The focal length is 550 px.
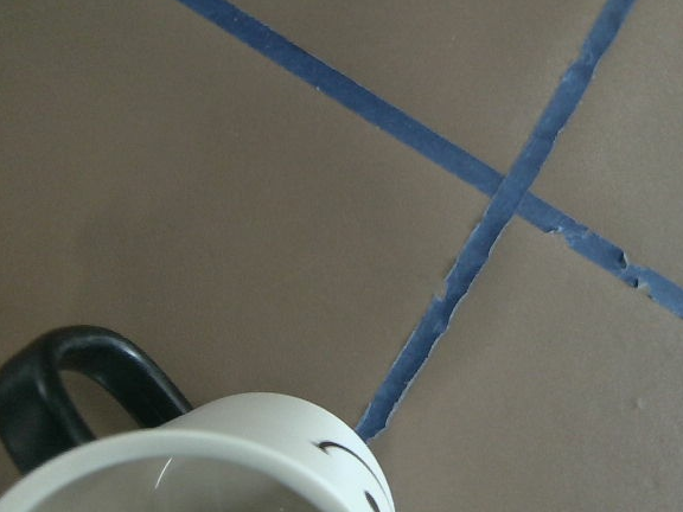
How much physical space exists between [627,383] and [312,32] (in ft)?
0.59

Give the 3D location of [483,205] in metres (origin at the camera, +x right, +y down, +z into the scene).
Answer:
(0.054, -0.019, 0.208)

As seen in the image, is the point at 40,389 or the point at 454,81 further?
the point at 454,81

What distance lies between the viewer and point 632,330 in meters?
0.21

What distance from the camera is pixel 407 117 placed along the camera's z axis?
0.683ft

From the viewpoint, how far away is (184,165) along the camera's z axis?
8.13 inches

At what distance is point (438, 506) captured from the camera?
0.665ft

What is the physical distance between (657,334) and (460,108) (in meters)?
0.12

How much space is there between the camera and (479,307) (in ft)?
0.68

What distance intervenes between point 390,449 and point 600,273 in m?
0.10

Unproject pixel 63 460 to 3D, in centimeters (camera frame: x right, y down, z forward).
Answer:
(-6.0, 4.4, 12.1)

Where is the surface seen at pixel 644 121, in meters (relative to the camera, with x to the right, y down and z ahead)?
(0.118, -0.052, 0.211)

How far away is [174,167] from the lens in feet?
0.68

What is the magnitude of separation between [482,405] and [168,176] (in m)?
0.14

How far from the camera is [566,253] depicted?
208mm

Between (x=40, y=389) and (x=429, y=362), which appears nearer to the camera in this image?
(x=40, y=389)

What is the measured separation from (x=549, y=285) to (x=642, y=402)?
0.188 ft

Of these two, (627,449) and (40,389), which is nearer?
(40,389)

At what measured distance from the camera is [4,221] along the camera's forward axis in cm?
20.3

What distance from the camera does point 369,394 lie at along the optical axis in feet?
0.67

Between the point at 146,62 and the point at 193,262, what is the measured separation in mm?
77
